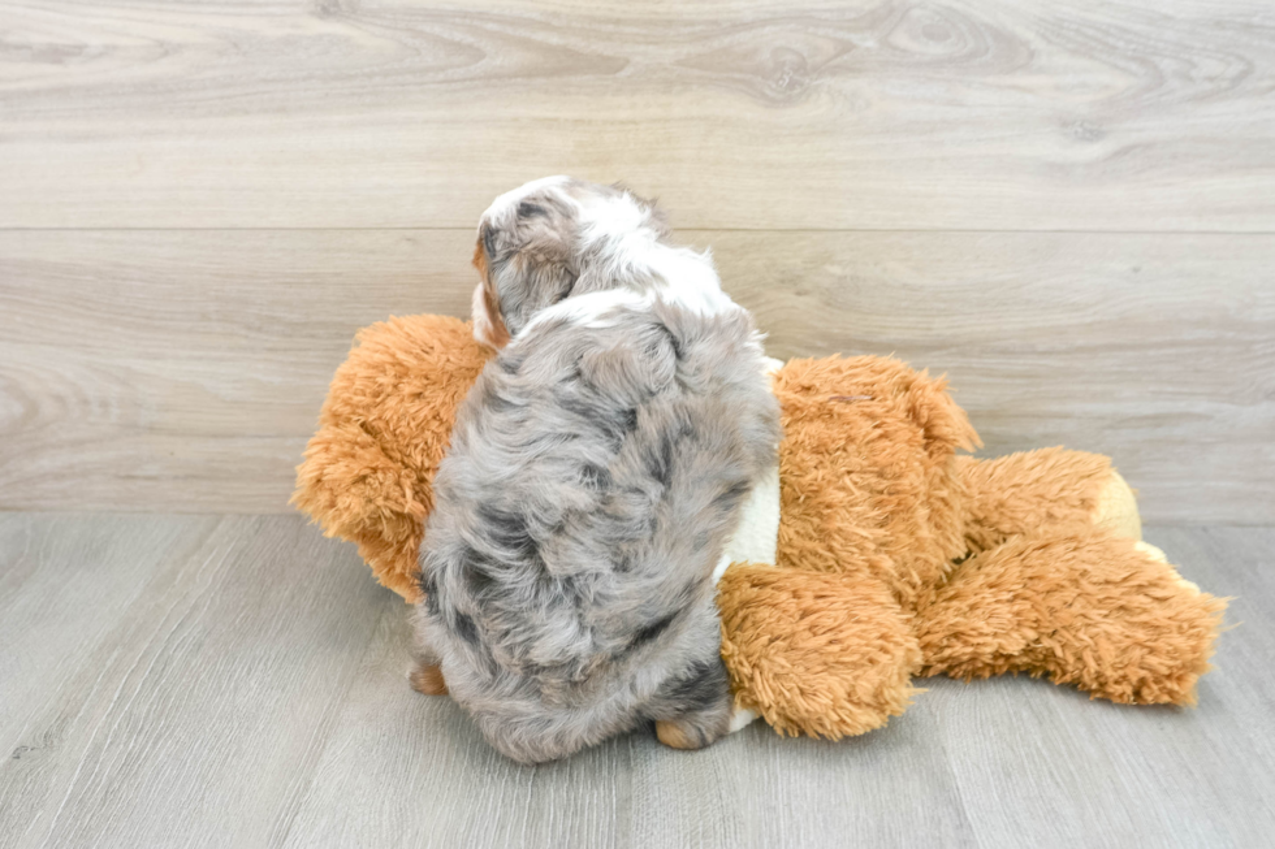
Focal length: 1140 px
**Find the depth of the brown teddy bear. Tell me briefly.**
About 0.51 m from the camera.

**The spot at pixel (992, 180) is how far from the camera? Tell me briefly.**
It's about 0.57 m away.

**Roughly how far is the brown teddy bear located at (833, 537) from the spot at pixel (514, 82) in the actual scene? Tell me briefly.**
Roughly 0.27 m in a straight line.

